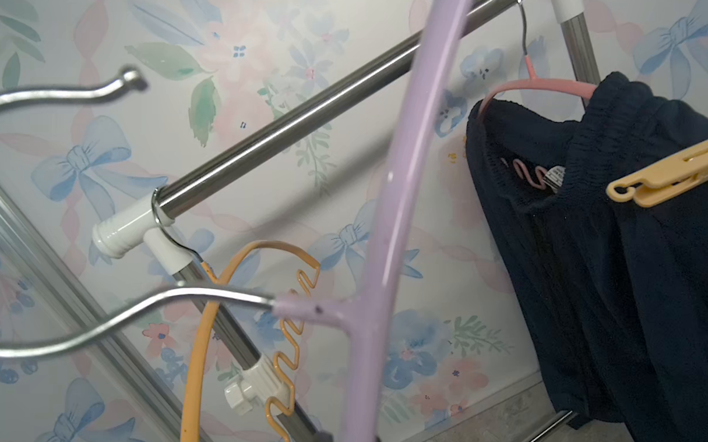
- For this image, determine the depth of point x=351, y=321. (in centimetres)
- I'd estimate 6.5 cm.
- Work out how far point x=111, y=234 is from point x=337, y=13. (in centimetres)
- Estimated: 39.6 cm.
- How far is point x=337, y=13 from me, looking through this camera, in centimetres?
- Point x=337, y=13 sits about 53.2 cm away.
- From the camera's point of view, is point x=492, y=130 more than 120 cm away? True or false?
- False
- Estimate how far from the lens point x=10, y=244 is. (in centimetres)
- 53.6 cm.
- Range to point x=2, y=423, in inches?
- Depth: 16.9 in.
